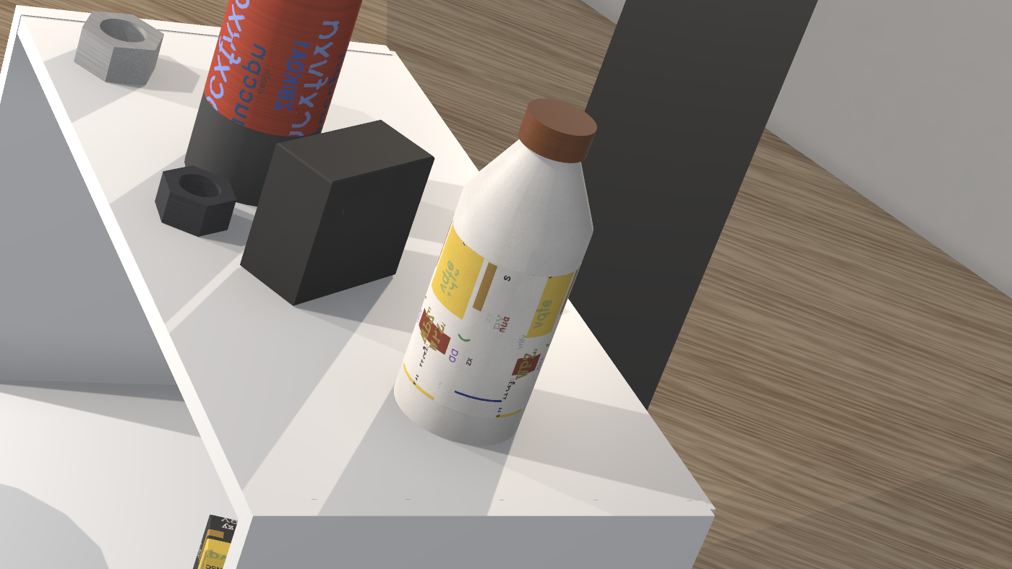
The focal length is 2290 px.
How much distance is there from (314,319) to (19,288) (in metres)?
0.325

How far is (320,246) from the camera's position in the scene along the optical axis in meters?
1.026

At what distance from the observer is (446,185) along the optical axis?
118.8 centimetres

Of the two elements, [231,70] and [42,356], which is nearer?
[231,70]

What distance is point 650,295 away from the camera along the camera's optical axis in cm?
246.5

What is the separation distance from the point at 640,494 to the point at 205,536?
0.869 feet

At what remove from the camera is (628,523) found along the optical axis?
979 millimetres

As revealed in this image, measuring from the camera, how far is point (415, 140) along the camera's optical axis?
122.1 centimetres

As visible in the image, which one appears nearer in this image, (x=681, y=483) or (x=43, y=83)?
(x=681, y=483)

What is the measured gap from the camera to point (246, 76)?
1.073 meters

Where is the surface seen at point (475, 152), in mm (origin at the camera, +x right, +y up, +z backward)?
(-54, 232, -4039)

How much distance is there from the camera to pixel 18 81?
4.011 feet

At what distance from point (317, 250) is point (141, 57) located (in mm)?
200

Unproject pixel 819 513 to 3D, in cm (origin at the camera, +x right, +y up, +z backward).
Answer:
(46.1, -33.7, -337.1)

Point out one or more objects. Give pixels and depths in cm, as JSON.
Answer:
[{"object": "nut", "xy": [118, 48], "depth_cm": 115.8}, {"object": "box", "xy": [335, 211], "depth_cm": 102.0}]

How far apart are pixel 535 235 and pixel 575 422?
4.92 inches

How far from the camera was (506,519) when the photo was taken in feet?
3.114

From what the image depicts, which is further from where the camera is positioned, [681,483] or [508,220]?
[681,483]
